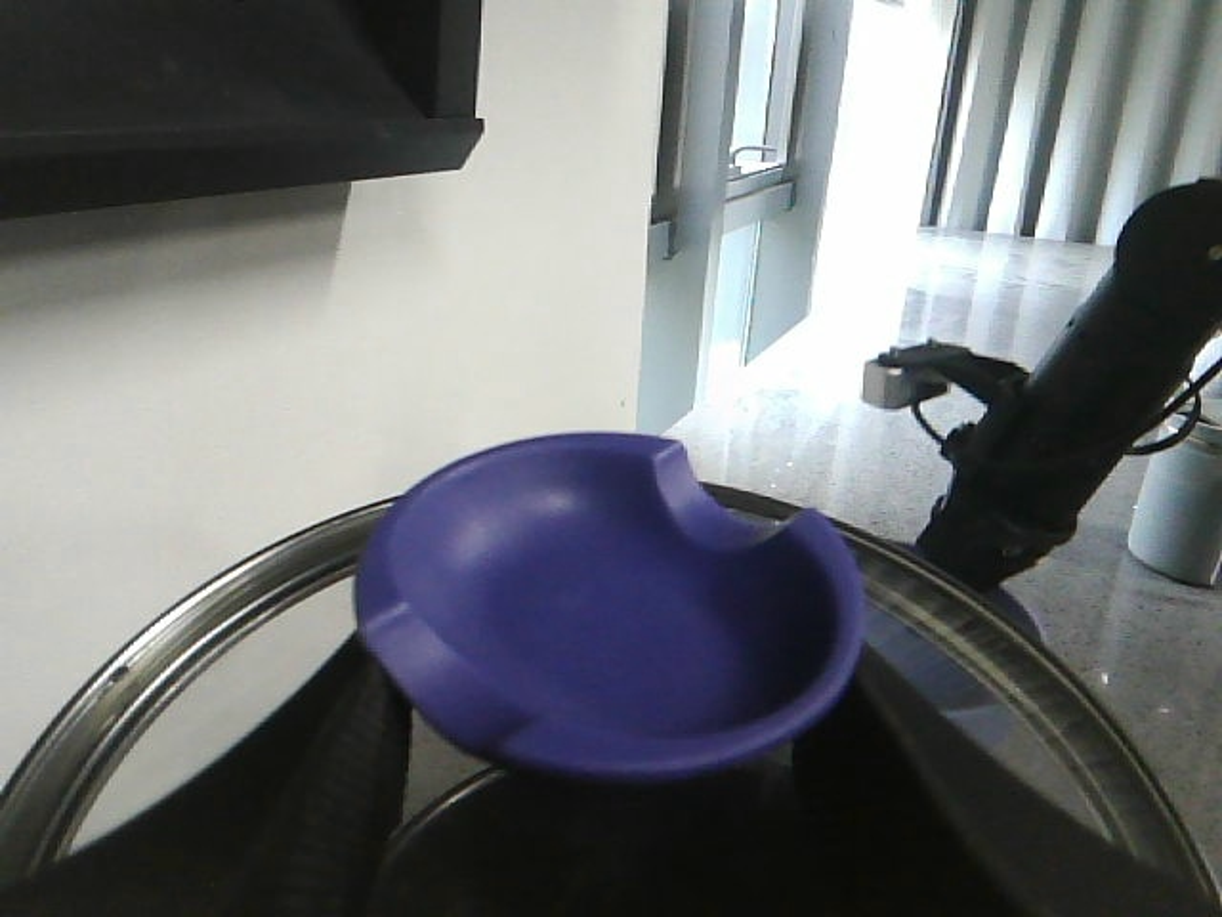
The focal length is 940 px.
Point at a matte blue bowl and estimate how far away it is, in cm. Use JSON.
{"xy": [575, 612], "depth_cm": 12.7}
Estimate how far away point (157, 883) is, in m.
0.061
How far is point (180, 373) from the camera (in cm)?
38.7
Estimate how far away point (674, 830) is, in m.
0.141
